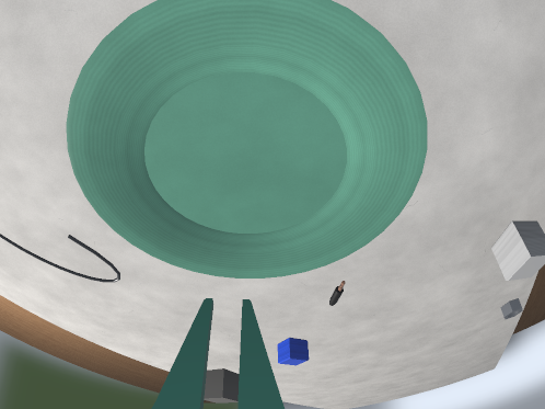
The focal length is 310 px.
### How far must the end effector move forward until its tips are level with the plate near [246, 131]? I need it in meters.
0.078m.

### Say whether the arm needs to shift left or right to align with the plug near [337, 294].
Right.

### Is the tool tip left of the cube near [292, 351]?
Yes.

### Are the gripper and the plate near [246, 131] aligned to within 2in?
Yes.

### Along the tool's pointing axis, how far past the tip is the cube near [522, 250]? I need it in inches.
2.6in.

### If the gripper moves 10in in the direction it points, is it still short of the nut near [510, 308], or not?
No.

